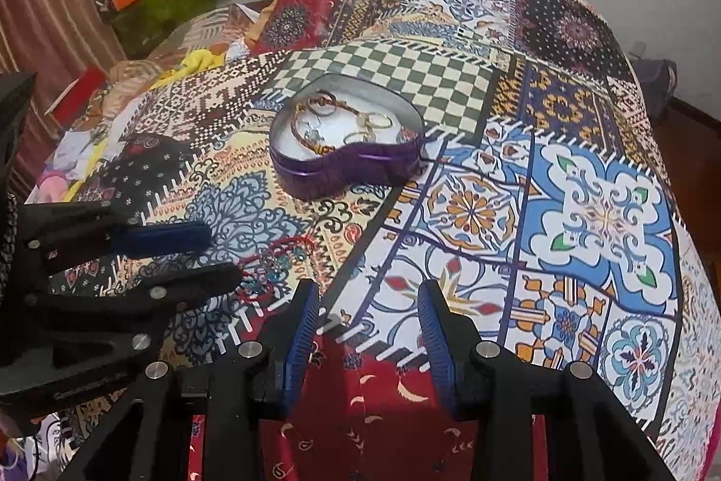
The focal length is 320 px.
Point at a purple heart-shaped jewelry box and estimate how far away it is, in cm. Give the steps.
Pixel: (390, 164)
Opposite edges: (270, 145), (422, 119)
Size in the image = sqrt((422 - 270)^2 + (145 - 119)^2) = 154 px
Real size ≈ 9.9 cm
Depth = focal length * real size / size in the image = 320 * 9.9 / 154 = 20.6 cm
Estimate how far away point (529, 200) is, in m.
0.192
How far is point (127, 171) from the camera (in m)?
0.232
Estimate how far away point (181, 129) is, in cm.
27.1
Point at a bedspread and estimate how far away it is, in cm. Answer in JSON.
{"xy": [538, 208], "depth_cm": 18.8}
